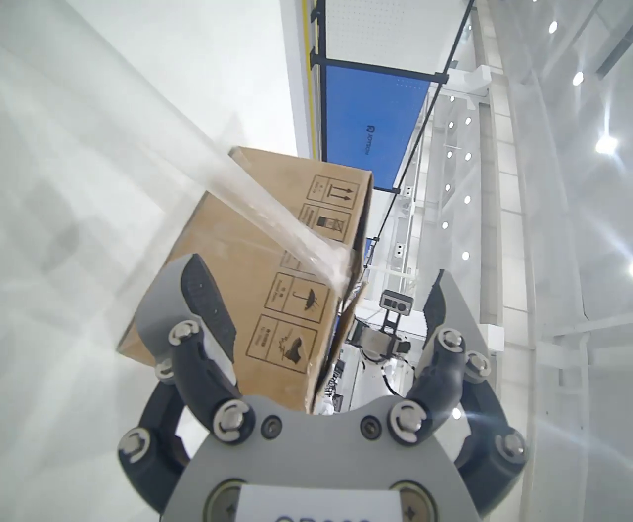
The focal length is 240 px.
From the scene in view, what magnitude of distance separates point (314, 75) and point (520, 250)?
5621 millimetres

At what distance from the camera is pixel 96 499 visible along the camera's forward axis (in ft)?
0.611

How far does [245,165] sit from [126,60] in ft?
0.431

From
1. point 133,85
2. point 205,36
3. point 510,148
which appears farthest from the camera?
point 510,148

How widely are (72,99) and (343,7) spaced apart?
7.801ft

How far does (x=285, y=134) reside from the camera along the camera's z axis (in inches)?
16.15

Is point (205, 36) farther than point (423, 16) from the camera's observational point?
No

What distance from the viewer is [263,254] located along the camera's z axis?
0.701 ft

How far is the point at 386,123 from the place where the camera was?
2381 millimetres

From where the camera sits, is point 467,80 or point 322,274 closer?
point 322,274

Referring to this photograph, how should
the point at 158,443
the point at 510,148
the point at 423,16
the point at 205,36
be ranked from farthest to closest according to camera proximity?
the point at 510,148 > the point at 423,16 > the point at 205,36 > the point at 158,443

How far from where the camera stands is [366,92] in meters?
2.161

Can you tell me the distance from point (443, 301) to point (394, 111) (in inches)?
105.66

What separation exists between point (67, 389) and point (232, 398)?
0.602 feet

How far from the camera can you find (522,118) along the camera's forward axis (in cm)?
558.8

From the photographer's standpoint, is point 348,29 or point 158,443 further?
point 348,29

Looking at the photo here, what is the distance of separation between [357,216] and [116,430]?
0.988ft

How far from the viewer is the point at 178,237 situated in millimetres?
226

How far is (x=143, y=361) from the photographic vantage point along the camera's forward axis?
180mm

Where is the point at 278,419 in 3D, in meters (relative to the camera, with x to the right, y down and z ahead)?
(-0.012, 0.042, 0.061)

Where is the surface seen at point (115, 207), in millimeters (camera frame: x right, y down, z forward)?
(-147, -38, 161)

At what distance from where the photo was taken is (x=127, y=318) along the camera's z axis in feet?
0.628

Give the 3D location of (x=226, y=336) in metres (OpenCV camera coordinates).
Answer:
(-0.041, 0.033, 0.101)
